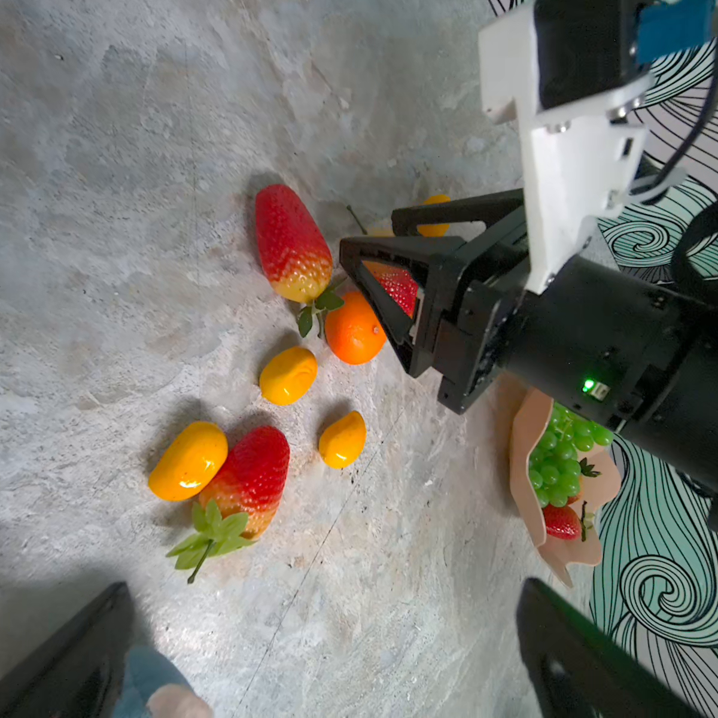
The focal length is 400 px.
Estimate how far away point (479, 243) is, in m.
0.17
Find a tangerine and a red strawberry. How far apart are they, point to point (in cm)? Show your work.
Tangerine: pixel (353, 330), depth: about 24.3 cm
Red strawberry: pixel (289, 240), depth: about 20.9 cm
Difference across the image: about 5.4 cm
Depth difference = 24.3 - 20.9 = 3.4 cm
Straight-line distance = sqrt(difference across the image^2 + depth difference^2) = sqrt(5.4^2 + 3.4^2) = 6.4 cm
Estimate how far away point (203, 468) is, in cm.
19.0
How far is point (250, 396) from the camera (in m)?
0.23
